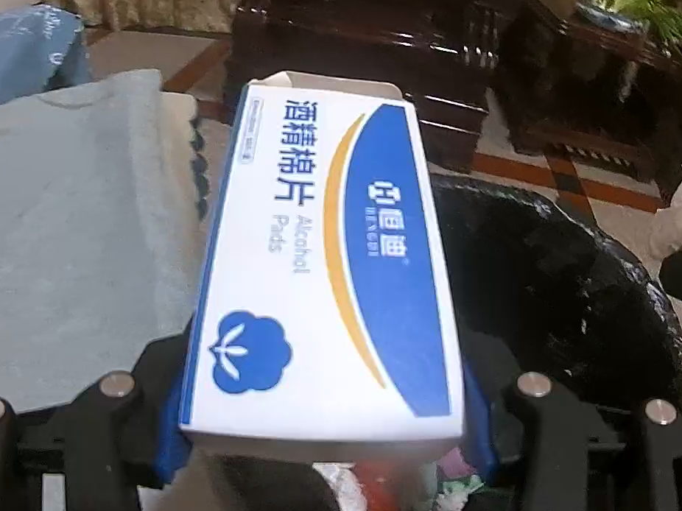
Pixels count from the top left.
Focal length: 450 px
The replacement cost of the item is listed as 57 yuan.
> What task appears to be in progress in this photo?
The gripper appears to be moving a held carton over or near a black-lined bin, possibly to discard it.
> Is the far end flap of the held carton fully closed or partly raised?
The flap at the far end of the carton appears to be partly raised.
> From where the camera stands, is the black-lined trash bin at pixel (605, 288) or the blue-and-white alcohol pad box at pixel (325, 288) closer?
blue-and-white alcohol pad box
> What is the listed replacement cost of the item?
57 yuan
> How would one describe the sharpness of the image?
The image is somewhat soft and grainy, although the large printing on the held item remains legible.
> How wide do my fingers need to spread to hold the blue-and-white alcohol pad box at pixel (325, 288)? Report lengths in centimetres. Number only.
5
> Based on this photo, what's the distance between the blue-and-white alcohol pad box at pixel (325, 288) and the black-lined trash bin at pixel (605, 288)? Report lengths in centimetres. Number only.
33
